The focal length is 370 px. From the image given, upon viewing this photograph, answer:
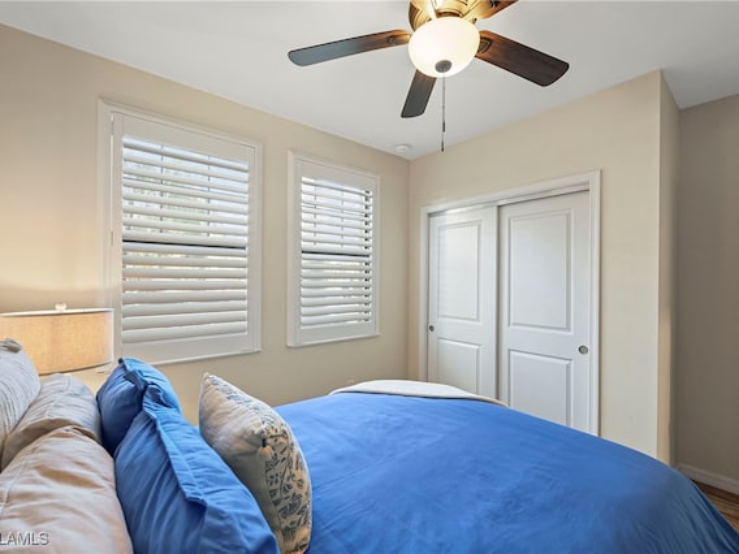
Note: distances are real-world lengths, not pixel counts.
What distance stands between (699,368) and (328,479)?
107 inches

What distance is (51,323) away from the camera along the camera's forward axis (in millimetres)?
1587

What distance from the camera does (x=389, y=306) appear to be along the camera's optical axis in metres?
3.63

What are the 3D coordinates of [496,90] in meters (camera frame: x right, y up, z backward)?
(0.82, 1.20, -2.40)

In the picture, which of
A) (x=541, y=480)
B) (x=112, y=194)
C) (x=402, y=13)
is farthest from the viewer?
(x=112, y=194)

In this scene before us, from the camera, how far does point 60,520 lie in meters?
0.58

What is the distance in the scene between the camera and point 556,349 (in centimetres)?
274

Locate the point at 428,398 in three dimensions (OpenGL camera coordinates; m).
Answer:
(0.31, -0.63, -1.93)

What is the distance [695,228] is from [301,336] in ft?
9.56

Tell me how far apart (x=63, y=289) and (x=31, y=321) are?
0.52 metres

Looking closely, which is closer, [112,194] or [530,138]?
[112,194]

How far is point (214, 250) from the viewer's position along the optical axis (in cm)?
251

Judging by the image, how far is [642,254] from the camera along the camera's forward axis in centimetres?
223

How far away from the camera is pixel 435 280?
363cm

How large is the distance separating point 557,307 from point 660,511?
6.08 feet

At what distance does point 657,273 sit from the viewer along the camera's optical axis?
2163 mm

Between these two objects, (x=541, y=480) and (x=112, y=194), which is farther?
(x=112, y=194)

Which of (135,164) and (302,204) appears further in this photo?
(302,204)

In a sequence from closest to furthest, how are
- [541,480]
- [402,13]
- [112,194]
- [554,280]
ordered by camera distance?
[541,480] → [402,13] → [112,194] → [554,280]

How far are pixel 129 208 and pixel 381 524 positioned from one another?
84.8 inches

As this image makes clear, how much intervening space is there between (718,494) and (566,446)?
76.9 inches

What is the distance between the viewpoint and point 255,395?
2760 mm

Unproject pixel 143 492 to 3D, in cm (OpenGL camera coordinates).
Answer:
(-43, -41, -72)
